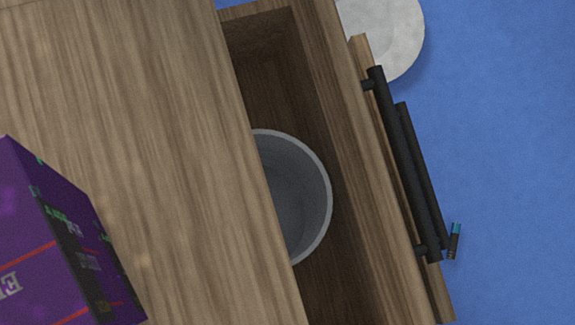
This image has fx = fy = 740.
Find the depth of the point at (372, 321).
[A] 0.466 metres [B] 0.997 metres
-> A
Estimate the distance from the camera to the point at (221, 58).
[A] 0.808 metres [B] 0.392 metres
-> B
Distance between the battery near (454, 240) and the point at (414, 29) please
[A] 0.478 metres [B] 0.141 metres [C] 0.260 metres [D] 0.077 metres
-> C
